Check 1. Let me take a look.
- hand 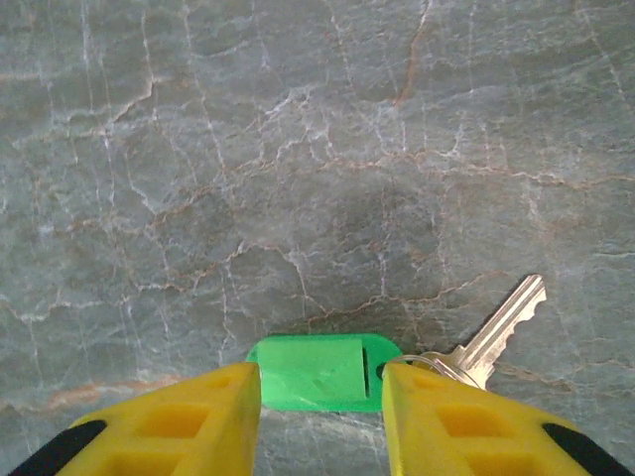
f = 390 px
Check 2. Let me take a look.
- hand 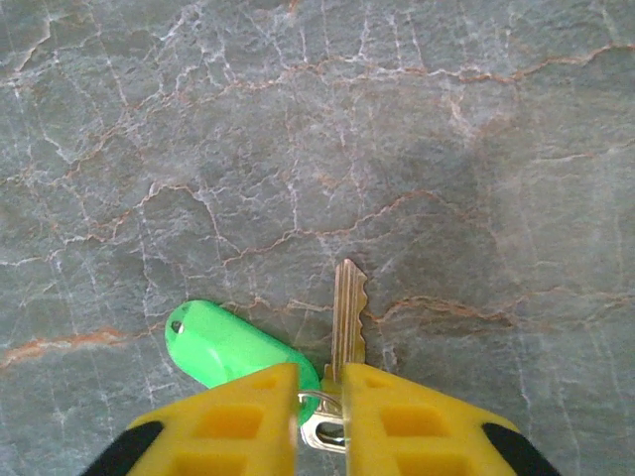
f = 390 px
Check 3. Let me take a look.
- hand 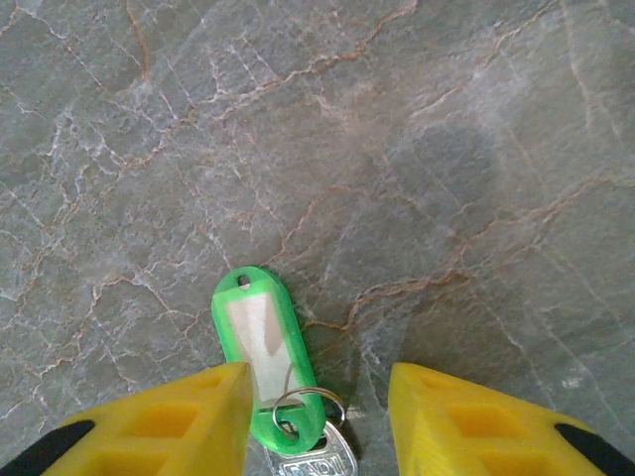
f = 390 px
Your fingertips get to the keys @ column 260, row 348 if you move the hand 16 millimetres to the left, 5 millimetres up and 6 millimetres forward.
